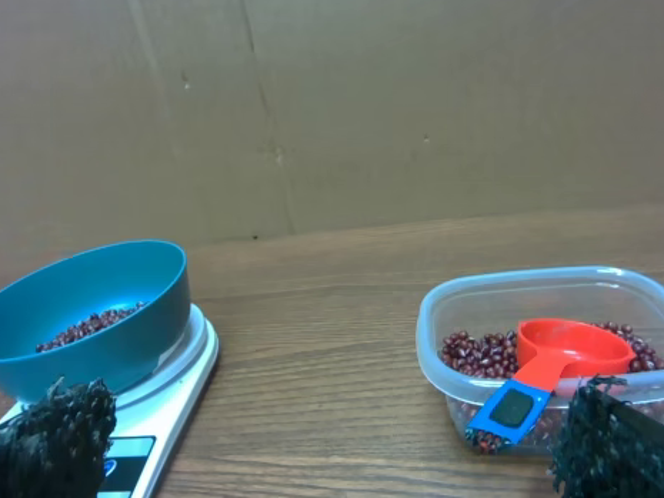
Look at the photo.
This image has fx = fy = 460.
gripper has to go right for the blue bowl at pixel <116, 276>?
no
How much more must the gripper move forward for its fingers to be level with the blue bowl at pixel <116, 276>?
12.3 inches along the approach axis.
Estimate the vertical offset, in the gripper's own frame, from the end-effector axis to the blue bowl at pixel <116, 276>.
Go 5.7 inches down.
